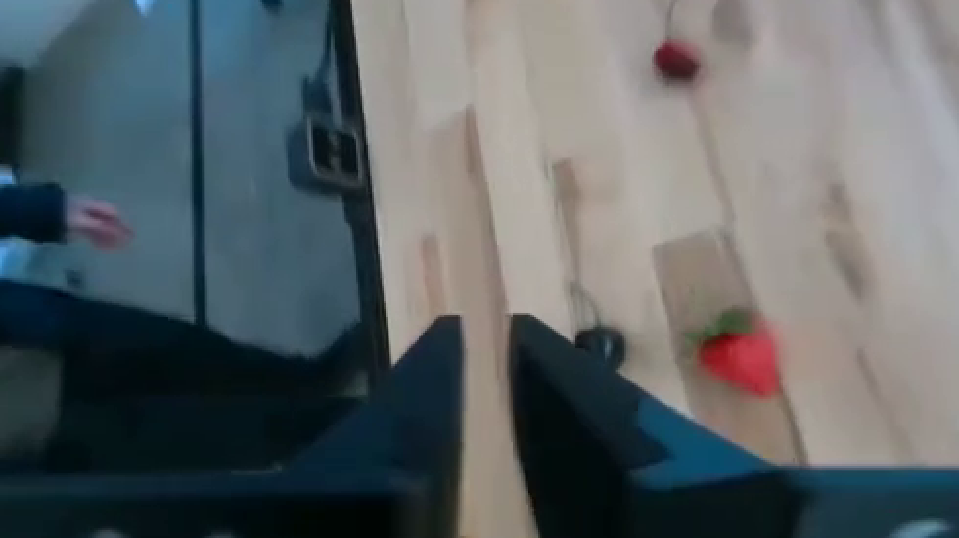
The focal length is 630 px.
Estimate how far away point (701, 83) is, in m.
0.314
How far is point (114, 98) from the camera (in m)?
2.511
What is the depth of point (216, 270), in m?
1.873
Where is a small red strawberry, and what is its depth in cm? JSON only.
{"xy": [734, 341], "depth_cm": 27.3}
